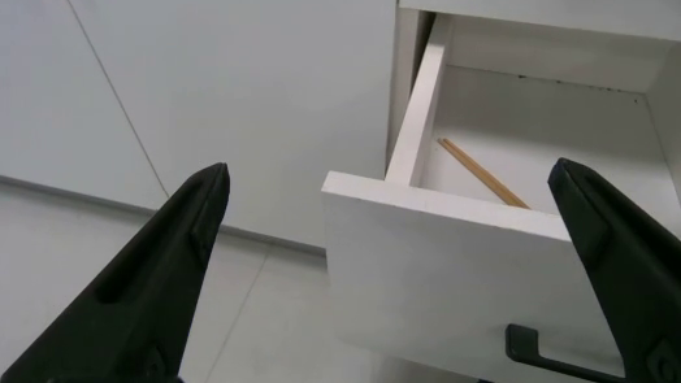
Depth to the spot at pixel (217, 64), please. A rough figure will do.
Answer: Approx. 504 mm.
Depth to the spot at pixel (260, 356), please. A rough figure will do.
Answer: Approx. 734 mm.
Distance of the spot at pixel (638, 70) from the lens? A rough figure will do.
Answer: Approx. 556 mm.
